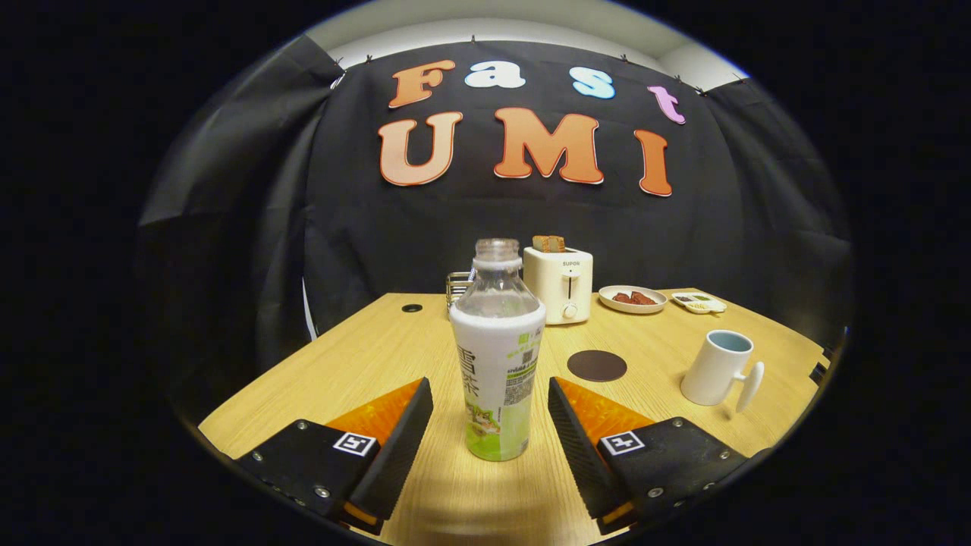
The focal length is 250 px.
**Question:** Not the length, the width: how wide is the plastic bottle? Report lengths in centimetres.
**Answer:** about 4.8 cm

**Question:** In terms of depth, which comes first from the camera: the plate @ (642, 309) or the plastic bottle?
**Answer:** the plastic bottle

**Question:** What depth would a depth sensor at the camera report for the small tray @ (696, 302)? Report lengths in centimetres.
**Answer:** about 51.5 cm

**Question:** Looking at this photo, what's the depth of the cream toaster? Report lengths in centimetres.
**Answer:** about 46.5 cm

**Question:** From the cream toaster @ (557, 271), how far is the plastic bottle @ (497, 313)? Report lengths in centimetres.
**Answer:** about 36.1 cm

